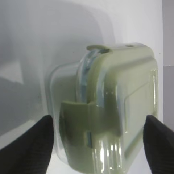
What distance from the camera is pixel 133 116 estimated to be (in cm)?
14.7

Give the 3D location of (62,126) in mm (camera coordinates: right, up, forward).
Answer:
(-16, -25, 117)

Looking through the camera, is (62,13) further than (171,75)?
No

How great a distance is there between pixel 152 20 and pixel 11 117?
38.7 centimetres

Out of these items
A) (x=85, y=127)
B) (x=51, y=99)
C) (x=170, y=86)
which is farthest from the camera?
(x=170, y=86)

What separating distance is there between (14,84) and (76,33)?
0.08 meters

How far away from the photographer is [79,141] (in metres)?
0.11

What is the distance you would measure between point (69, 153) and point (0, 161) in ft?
0.17

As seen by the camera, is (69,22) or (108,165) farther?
(69,22)

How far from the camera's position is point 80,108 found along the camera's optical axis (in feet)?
0.35

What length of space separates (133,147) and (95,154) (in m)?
0.05

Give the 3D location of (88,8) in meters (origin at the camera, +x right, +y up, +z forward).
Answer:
(0.002, 0.085, 0.192)

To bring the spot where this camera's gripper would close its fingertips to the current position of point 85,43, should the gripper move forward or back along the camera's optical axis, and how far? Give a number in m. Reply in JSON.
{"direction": "forward", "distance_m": 0.071}

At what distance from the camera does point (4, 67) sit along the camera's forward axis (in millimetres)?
119

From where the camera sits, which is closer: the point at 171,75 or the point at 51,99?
the point at 51,99

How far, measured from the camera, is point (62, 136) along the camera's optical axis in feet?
0.39

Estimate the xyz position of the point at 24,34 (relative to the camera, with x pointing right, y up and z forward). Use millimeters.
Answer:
(-45, 37, 129)

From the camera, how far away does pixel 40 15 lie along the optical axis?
0.460ft

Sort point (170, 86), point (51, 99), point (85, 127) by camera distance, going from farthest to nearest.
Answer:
point (170, 86), point (51, 99), point (85, 127)

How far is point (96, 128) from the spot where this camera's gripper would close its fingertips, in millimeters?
16

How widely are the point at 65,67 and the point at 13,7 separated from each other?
62mm

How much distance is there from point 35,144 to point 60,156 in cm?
8.3

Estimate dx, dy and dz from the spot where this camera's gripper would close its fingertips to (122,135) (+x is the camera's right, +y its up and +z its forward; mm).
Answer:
(16, -3, 5)

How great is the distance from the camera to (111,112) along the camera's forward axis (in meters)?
0.11

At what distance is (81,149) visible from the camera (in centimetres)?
11.0

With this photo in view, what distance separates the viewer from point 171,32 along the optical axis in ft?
2.66

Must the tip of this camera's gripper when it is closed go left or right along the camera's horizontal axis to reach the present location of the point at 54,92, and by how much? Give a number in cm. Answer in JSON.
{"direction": "left", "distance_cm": 3.4}
